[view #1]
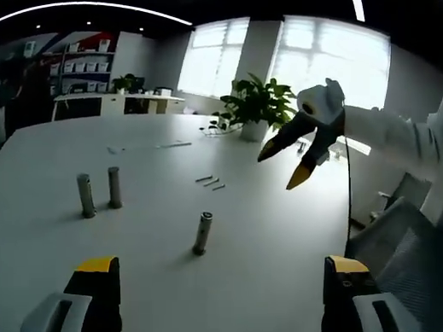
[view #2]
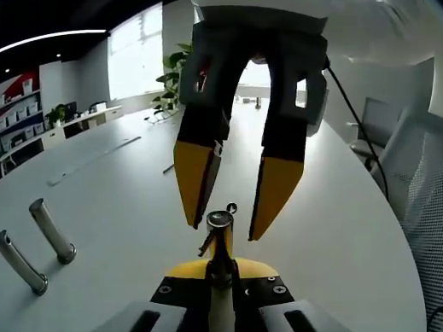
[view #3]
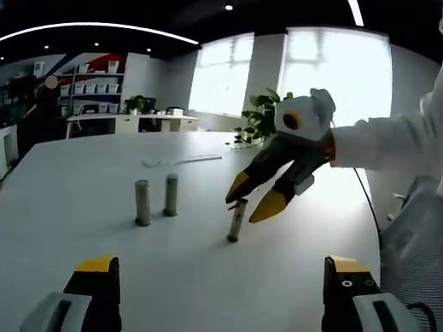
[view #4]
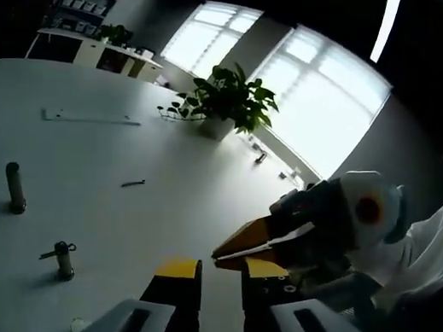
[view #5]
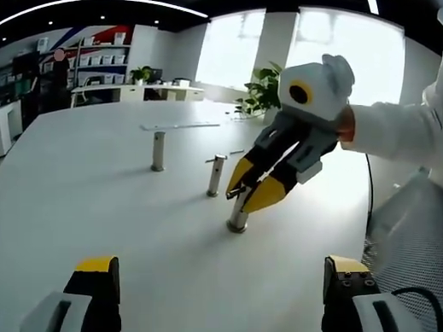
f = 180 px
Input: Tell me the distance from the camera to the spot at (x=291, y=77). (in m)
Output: 0.16 m.
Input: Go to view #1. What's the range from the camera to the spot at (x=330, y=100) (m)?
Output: 0.24 m.
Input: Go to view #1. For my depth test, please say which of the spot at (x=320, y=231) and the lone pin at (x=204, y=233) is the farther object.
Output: The spot at (x=320, y=231).
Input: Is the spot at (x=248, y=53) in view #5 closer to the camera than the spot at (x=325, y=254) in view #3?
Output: No.
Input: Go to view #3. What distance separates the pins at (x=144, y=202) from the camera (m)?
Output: 0.23 m.
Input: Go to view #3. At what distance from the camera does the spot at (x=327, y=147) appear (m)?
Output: 0.23 m.
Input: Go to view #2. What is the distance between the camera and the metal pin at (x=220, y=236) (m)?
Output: 0.09 m.
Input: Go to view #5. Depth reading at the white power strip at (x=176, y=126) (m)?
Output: 0.55 m.
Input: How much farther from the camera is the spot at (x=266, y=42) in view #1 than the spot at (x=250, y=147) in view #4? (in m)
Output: 1.16 m.
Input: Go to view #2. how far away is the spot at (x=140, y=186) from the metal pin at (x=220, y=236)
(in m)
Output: 0.19 m.
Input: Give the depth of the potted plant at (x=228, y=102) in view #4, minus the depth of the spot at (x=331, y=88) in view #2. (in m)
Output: -1.11 m.
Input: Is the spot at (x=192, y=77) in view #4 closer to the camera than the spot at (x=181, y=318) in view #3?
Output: No.
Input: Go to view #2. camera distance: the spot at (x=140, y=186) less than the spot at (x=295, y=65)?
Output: No.
